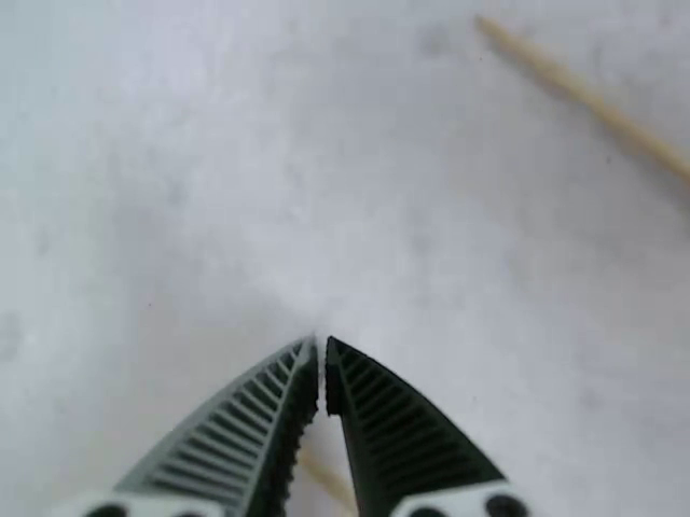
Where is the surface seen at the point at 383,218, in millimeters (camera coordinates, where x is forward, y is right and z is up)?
(149, 11, 13)

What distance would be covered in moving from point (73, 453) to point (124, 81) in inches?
5.18

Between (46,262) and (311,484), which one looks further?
(46,262)

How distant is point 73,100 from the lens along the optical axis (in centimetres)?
18.4

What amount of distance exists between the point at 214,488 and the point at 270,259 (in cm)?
8.5

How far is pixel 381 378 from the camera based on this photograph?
110 millimetres

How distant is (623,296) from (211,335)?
0.398 feet

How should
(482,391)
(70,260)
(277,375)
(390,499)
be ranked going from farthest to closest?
(70,260) > (482,391) > (277,375) > (390,499)

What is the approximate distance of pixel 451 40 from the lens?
152 millimetres

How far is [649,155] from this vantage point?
0.441 ft

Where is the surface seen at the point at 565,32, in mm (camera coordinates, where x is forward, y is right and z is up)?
(144, 65, 67)

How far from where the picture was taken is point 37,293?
0.17 m

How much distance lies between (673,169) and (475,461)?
101 mm

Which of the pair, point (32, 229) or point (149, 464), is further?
point (32, 229)

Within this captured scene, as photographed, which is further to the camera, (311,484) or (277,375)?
(311,484)

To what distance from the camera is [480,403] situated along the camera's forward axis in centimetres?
13.5

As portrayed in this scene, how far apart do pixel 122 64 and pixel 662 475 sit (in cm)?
21.5

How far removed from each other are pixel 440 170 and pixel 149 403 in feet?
0.39

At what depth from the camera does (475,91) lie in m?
0.15

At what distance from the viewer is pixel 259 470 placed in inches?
3.29

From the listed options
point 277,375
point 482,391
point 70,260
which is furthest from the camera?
point 70,260

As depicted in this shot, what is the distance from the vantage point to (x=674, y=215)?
0.13m

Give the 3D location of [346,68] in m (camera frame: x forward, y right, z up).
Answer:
(0.159, 0.000, 0.063)
